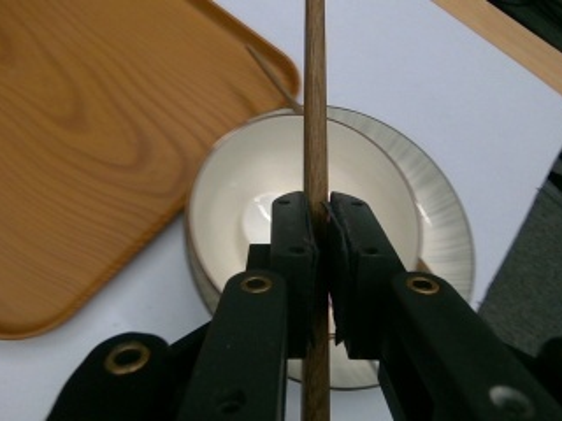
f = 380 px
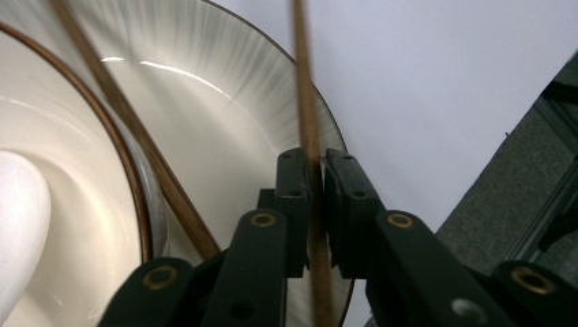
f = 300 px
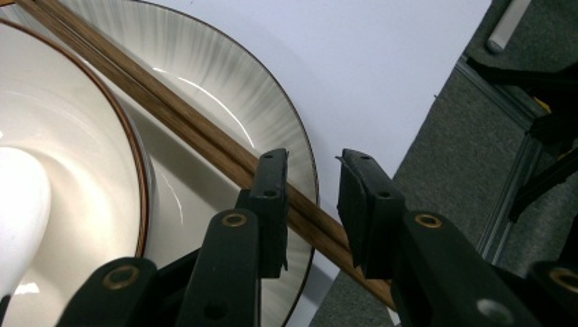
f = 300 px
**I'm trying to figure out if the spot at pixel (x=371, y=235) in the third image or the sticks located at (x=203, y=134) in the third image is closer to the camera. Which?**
the spot at pixel (x=371, y=235) in the third image

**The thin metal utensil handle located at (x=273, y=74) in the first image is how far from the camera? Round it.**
29 centimetres

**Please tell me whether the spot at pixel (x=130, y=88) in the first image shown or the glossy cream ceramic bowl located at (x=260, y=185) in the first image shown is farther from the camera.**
the spot at pixel (x=130, y=88) in the first image shown

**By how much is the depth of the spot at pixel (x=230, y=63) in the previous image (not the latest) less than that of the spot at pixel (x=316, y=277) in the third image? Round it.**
3 centimetres

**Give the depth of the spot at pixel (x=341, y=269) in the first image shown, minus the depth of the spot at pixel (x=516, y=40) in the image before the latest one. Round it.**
-9 centimetres

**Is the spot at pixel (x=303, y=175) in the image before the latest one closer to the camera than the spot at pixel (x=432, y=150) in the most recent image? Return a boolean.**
true

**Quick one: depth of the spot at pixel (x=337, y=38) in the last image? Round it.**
19 centimetres

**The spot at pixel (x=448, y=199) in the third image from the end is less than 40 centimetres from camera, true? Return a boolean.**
true

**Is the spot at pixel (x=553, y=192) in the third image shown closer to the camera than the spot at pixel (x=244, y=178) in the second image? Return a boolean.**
false

